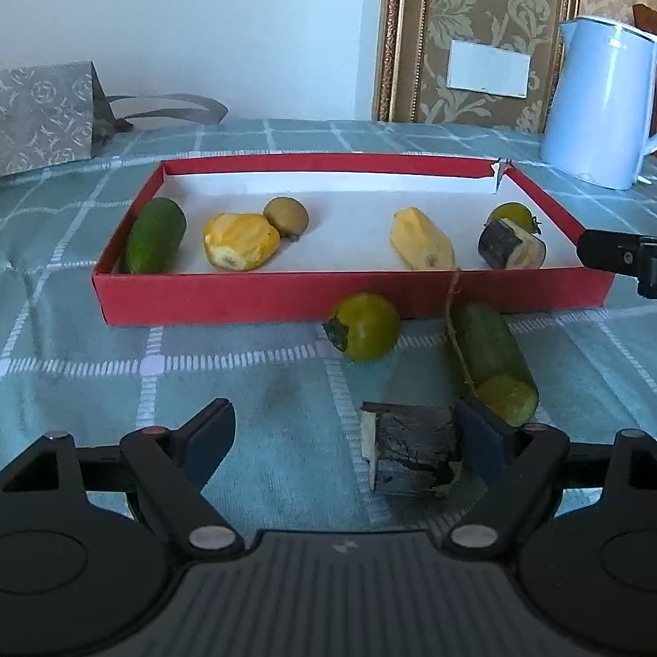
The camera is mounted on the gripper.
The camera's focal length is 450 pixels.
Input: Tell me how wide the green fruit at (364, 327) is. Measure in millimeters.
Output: Somewhere near 27 mm.
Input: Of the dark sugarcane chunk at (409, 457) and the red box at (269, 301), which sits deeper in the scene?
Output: I think the red box.
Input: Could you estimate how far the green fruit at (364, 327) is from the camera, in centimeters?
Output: Its depth is about 20.2 cm.
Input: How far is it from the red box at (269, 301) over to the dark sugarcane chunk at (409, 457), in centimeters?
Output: That's roughly 11.6 cm.
